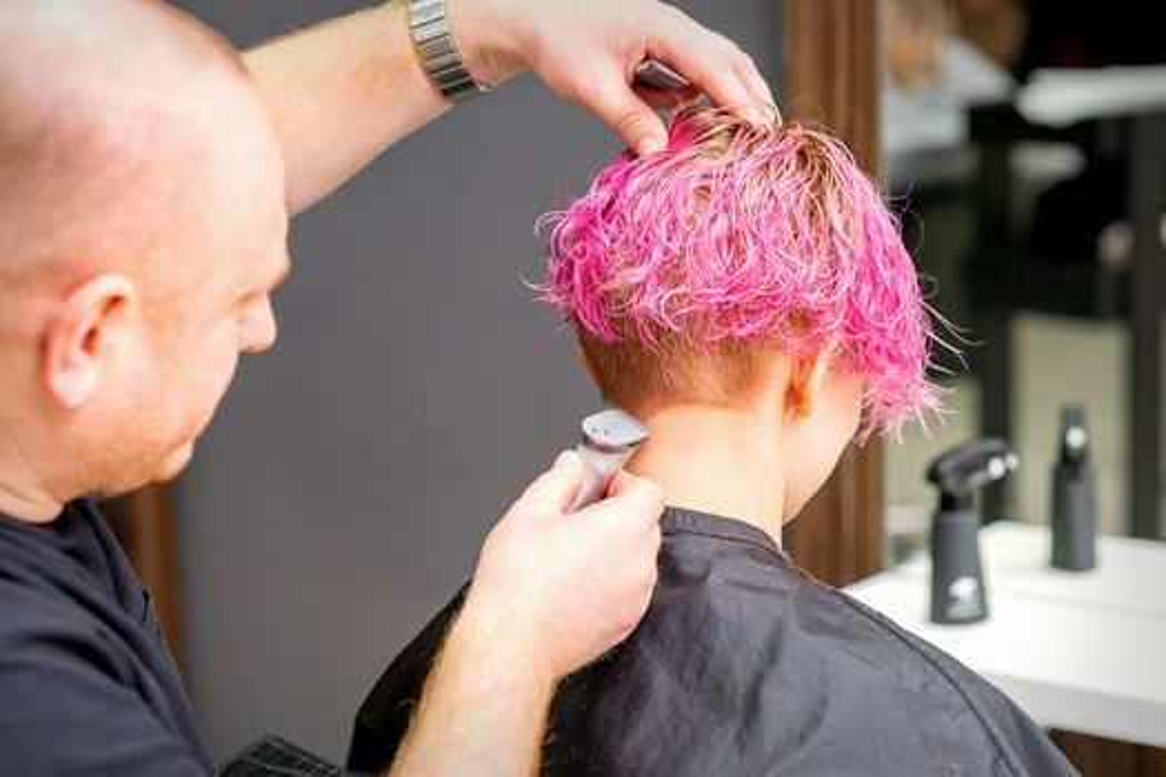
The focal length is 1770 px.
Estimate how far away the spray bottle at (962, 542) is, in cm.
239.6
